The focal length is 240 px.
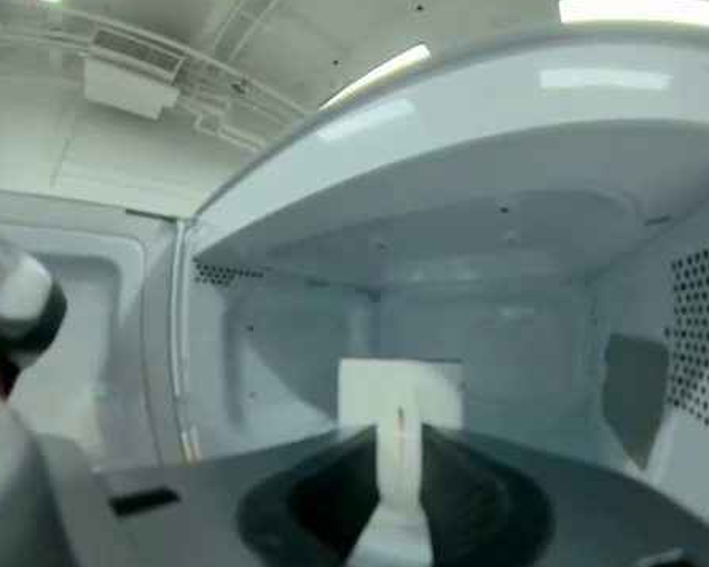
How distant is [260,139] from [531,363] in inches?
131.44

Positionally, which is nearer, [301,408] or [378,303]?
[301,408]

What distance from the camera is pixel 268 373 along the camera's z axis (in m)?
0.23

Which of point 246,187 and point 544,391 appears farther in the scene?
point 544,391

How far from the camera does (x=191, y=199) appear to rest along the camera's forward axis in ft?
8.49

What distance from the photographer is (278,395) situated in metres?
0.23

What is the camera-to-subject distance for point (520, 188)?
5.8 cm

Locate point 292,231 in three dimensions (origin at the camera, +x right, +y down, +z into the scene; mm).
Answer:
(-30, -25, 116)

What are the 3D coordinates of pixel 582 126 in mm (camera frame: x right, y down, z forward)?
(45, -35, 33)

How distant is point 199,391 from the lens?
0.540 feet

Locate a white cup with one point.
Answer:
(402, 384)

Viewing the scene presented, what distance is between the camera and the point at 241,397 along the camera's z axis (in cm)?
19.7

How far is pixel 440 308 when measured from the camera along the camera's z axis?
1.000ft

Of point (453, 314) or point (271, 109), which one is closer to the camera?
point (453, 314)

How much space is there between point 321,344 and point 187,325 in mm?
151

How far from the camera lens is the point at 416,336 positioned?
321mm

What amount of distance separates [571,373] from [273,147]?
32.3cm

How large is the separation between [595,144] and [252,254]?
0.569ft
